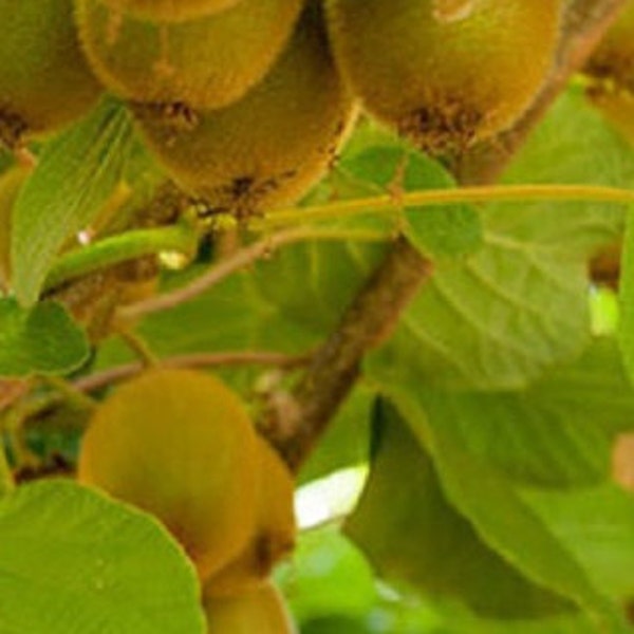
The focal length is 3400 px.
Q1. Let's figure out how wide the unripe kiwi near column 178, row 459 is. Answer in inches.
A1. 2.0 inches

Q2. Need to know the nearer one: the unripe kiwi near column 178, row 459 or the thin twig near column 193, row 362.
A2. the unripe kiwi

Q3. need distance the unripe kiwi near column 178, row 459 to the thin twig near column 193, row 362
Answer in inches.
A3. 5.7 inches

Q4. How far away does the large green leaf near column 504, row 517 sit from the point where this was shot in inches?
A4. 39.0 inches

